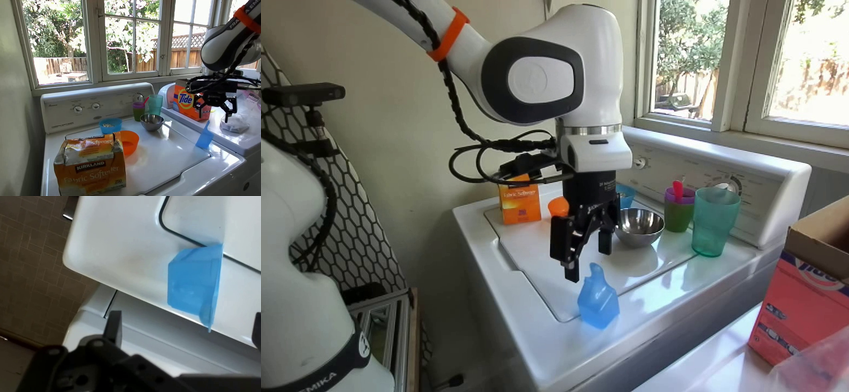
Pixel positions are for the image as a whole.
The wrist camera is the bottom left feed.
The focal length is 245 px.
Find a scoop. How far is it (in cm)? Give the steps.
Location: (194, 281)
Edges: (167, 281), (218, 288)
Apparent size = √((218 − 167)² + (288 − 281)²) = 51 px
Actual size ≈ 4.6 cm
Distance from the camera = focal length × actual size ÷ apparent size = 245 × 4.6 ÷ 51 = 22.1 cm
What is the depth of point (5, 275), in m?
1.30
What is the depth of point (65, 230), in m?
1.19
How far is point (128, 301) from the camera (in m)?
0.41
